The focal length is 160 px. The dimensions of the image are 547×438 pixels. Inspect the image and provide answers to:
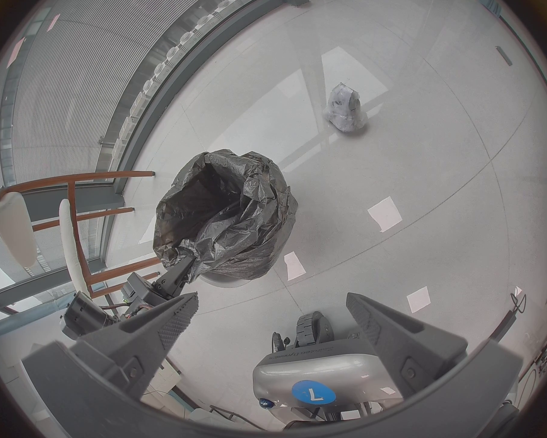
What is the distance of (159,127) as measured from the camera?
573mm

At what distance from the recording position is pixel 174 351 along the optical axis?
37.67 inches

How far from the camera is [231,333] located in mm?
603

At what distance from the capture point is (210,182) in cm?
25.2

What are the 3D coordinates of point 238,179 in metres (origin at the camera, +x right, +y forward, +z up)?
(-0.046, 0.198, 0.052)

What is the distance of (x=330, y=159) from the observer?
373 millimetres

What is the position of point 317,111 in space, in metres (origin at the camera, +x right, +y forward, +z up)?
(0.117, 0.359, 0.289)

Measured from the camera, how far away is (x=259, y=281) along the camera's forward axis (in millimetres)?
499

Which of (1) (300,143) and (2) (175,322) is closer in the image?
(2) (175,322)

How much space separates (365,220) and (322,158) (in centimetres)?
19.4

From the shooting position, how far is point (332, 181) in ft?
1.243

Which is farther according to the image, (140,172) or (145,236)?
(145,236)

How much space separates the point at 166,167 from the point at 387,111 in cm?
81.9

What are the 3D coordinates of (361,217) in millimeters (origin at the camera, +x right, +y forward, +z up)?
(223, 363, 3)

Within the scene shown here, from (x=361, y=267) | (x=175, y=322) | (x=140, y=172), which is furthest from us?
(x=140, y=172)

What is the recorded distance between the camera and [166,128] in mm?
557

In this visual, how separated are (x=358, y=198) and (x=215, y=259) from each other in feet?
1.151

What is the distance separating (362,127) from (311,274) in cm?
42.4

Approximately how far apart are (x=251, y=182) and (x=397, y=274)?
0.444m

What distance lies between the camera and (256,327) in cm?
54.0

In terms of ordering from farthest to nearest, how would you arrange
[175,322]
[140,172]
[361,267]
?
[140,172], [361,267], [175,322]

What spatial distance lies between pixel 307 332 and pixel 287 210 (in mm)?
344

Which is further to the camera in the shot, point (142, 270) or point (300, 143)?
point (142, 270)
